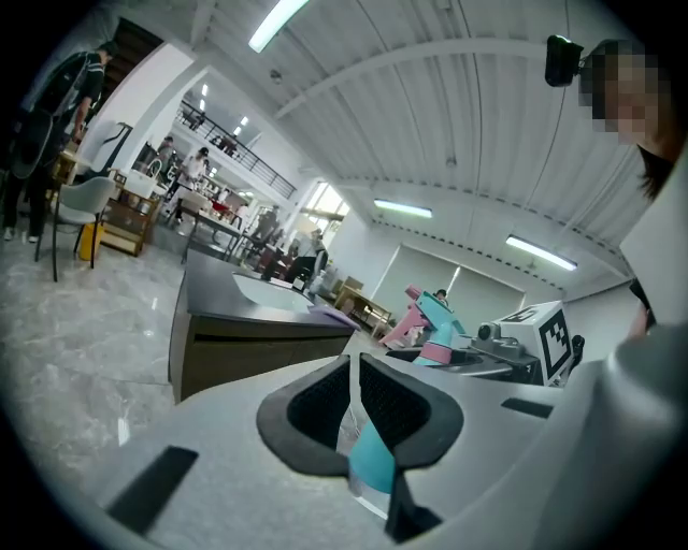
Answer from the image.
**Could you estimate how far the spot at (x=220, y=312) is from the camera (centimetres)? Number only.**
32.8

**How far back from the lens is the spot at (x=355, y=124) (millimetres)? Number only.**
1780

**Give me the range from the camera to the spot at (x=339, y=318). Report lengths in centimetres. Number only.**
83.4

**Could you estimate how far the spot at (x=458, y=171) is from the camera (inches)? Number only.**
66.8

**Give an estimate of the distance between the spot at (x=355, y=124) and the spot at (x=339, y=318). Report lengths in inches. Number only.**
99.2

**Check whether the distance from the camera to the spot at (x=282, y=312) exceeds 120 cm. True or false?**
False.

